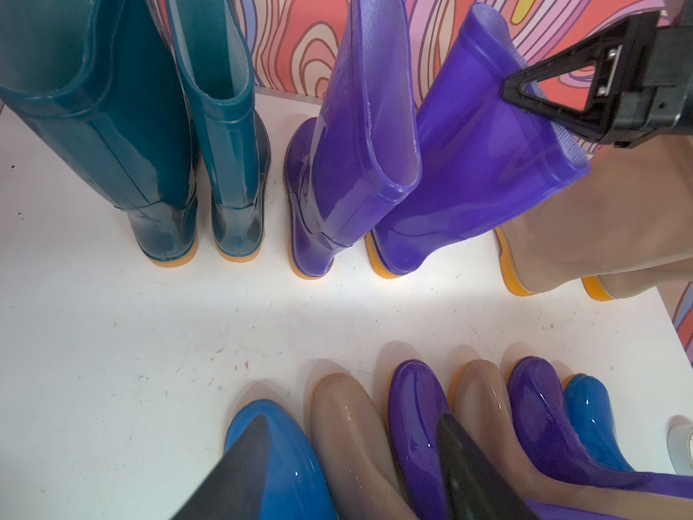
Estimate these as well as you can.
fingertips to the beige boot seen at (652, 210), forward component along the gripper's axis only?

Estimated 23.7 centimeters.

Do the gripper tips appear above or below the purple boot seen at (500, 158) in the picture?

The gripper tips appear below the purple boot seen at (500, 158) in the picture.

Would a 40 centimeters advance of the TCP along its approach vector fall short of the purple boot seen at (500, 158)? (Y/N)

N

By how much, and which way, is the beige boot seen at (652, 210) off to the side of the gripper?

That's 31.2 centimeters right.

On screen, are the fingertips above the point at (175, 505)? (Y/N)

Y.

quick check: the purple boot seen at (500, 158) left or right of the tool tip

Right!

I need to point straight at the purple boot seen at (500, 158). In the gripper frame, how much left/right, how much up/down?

It's 13.2 centimeters right and 4.5 centimeters up.

